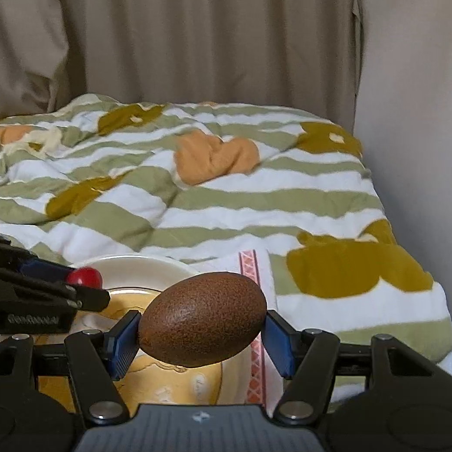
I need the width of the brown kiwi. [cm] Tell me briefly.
Close to 3.7 cm.
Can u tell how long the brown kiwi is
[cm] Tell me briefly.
Around 5.4 cm long.
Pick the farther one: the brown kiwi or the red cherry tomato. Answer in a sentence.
It would be the red cherry tomato.
